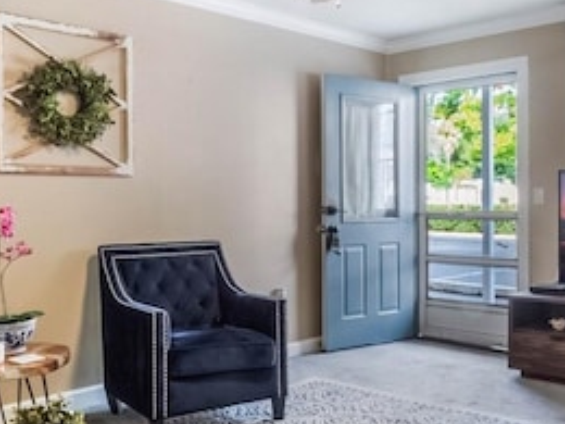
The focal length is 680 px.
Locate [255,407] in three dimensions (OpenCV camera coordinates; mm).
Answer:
(-148, 1059, 3742)

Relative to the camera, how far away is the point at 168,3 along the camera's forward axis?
13.5 feet

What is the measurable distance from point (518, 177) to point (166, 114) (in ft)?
8.43

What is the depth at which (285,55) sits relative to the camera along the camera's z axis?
486 centimetres

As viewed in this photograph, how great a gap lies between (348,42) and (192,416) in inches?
123

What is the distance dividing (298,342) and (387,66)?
241 centimetres

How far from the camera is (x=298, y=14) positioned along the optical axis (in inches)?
188

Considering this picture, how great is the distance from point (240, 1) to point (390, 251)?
218cm

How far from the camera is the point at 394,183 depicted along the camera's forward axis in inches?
211

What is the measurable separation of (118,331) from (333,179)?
2047mm

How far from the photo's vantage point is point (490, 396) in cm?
389

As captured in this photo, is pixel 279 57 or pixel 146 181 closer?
pixel 146 181

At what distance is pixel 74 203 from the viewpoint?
3711mm

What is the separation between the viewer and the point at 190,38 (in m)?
4.25

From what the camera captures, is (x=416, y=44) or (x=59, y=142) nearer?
(x=59, y=142)

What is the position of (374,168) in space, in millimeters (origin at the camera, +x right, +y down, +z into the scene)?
(699, -336, 5180)

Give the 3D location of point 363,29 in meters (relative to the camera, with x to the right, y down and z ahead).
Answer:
(0.63, -1.42, 5.26)

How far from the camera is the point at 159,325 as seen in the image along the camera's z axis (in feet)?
10.3

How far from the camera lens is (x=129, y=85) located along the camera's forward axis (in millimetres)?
3914

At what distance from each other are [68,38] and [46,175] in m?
0.76

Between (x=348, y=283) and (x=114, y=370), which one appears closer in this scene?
(x=114, y=370)
